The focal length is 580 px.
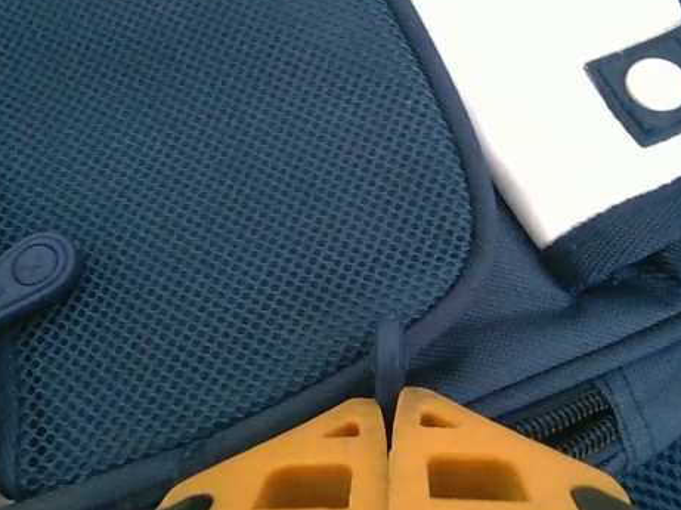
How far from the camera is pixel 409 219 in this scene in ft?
0.356

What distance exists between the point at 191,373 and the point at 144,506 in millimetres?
22

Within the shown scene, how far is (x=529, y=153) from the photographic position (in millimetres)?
120

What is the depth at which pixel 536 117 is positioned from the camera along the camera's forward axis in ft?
0.400

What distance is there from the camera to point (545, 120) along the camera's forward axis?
4.79 inches

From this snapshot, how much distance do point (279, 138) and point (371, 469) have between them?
0.067 metres

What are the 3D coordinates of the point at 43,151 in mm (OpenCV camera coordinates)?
(-58, -20, 115)

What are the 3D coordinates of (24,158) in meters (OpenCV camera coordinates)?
(-0.061, -0.019, 0.115)

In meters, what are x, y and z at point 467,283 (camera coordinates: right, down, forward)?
(0.023, 0.005, 0.105)

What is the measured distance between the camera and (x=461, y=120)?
0.369 feet

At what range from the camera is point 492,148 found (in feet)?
0.397

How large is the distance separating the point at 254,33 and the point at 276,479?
0.087m

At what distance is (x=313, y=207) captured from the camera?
0.110 m

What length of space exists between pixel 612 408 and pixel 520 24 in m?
0.085

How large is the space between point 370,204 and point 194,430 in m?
0.050

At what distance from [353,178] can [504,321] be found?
0.042 m

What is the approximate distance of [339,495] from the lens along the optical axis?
75mm

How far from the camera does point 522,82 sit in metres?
0.124
